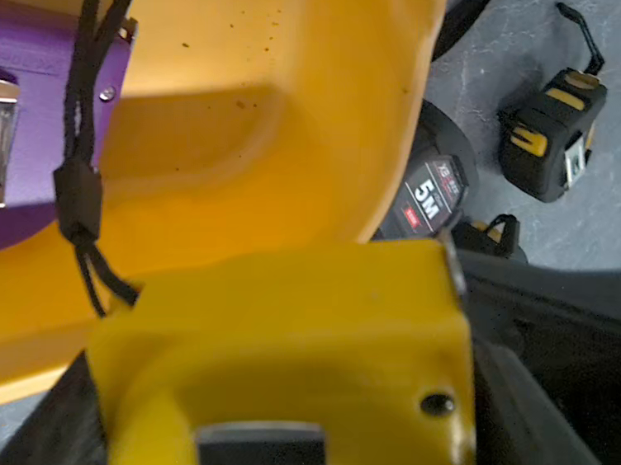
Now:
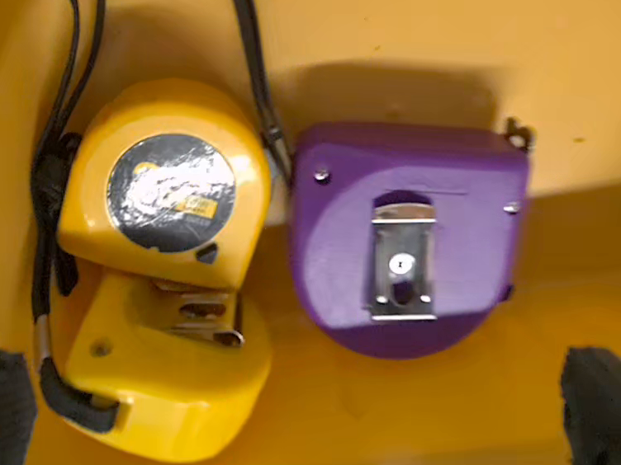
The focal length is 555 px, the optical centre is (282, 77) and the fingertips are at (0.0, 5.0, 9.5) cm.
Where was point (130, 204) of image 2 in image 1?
out of view
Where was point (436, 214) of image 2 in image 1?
[19, 94]
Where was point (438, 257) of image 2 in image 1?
[16, 142]
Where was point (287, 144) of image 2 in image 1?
out of view
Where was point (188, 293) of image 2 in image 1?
out of view
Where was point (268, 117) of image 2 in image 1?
out of view
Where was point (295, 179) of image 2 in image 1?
out of view
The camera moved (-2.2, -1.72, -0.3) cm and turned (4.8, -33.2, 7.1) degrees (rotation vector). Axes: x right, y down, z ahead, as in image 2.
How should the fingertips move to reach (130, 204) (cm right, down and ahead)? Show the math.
Match in image 1: out of view, so can't triangulate
Estimated depth ≈ 15.9 cm
Right of the camera ≈ -4.4 cm
Down from the camera ≈ 3.4 cm
Offset = (right, down, depth) - fingertips = (-4.4, 3.4, 15.9) - (0.0, 5.0, 9.5) = (-4.4, -1.6, 6.4) cm
If I closed now, would that point be between the fingertips? no
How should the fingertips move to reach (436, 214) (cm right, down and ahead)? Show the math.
Match in image 1: (19, 94)
Lens distortion: small
With the camera's turn undone = (19, 94) rotated by (-4.8, 33.2, -7.1) degrees = (364, 149)
Shift in x = 364 - 436 = -72 px
Pixels from centre = 364 - 282 = 82 px
Depth = (focal length · move right - pixels from centre · move ahead) / shift = (555 · (-2.2) - 82 · (-0.3)) / (-72) = (-1221 - (-24.6)) / (-72) = -1196.4 / (-72) = 16.6 cm
Right of the camera ≈ 4.6 cm
Down from the camera ≈ 3.9 cm
Offset = (right, down, depth) - fingertips = (4.6, 3.9, 16.6) - (0.0, 5.0, 9.5) = (4.6, -1.1, 7.1) cm
If I closed now, would that point be between the fingertips? no
